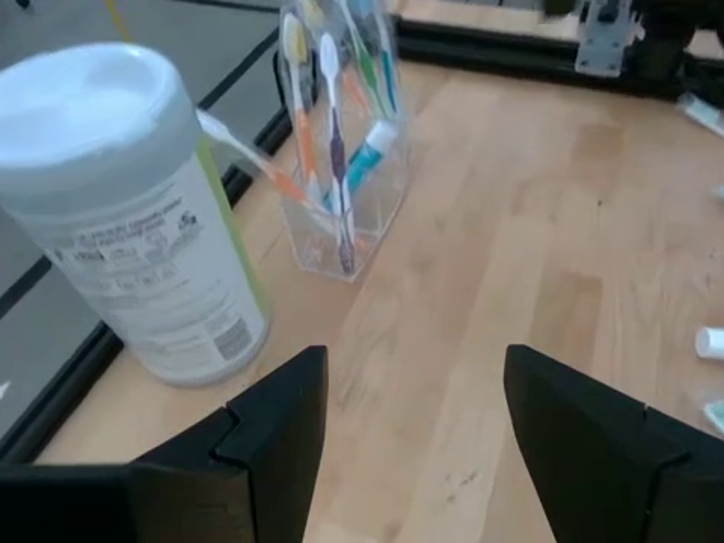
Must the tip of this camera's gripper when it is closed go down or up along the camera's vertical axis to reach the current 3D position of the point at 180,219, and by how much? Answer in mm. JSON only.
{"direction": "up", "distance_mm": 48}

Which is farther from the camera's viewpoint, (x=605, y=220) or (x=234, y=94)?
(x=234, y=94)

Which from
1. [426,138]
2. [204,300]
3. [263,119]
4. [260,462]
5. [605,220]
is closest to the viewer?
[260,462]

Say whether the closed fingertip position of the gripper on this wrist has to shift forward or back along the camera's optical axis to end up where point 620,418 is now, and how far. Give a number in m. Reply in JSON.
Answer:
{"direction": "back", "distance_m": 0.039}

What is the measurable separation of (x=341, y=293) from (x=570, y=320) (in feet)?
0.609

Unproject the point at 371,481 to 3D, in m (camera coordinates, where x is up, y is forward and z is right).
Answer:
(-0.137, 0.317, 0.006)

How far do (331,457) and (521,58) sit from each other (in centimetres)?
51.6

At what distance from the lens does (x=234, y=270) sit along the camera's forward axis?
32.0 centimetres

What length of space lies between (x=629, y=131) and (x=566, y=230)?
171mm

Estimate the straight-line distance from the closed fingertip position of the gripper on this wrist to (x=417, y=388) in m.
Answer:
0.256

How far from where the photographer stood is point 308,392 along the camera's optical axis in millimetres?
85

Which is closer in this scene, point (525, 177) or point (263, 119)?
point (525, 177)

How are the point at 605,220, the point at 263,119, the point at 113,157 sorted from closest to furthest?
the point at 113,157, the point at 605,220, the point at 263,119

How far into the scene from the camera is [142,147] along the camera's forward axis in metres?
0.224

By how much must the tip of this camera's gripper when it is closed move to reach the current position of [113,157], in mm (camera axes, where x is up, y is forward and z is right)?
(71, 108, -122)

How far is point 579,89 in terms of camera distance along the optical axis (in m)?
0.571

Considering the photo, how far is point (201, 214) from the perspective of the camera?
27.1cm

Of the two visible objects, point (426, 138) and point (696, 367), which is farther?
point (426, 138)

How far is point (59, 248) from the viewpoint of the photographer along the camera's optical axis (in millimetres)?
246

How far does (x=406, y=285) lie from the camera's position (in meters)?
0.413

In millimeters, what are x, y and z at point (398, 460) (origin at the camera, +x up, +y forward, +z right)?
(-126, 324, 25)

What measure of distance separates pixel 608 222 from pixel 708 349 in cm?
14.2

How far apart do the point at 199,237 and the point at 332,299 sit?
156mm

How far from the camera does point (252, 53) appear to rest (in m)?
2.383

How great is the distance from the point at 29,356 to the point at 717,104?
1.668 metres

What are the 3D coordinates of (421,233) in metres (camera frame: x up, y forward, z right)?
(0.035, 0.449, 0.055)

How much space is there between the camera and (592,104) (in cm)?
55.1
